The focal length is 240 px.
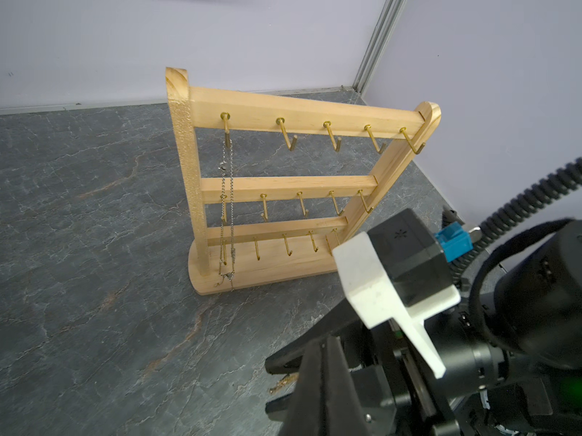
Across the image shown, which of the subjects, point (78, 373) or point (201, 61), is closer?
point (78, 373)

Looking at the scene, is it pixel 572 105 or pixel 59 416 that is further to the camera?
pixel 572 105

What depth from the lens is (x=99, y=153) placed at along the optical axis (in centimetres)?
45.5

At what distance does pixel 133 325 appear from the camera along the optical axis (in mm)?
337

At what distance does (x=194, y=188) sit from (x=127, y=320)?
222 millimetres

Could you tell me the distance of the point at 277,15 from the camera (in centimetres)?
54.9

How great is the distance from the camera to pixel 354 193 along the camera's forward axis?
0.301 m

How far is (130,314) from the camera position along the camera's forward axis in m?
0.342

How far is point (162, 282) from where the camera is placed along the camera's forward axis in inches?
14.52

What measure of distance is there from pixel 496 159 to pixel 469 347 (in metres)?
0.570

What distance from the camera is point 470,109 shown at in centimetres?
54.4

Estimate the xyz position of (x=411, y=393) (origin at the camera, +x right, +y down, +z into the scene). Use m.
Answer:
(0.069, 0.093, 0.133)

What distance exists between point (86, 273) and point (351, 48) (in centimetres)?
77.6

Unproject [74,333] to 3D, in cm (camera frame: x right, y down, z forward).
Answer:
(-25.4, 12.8, 32.2)

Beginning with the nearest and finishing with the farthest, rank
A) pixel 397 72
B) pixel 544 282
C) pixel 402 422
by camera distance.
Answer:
pixel 544 282
pixel 402 422
pixel 397 72

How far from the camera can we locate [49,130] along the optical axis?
459mm

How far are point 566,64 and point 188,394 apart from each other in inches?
30.81
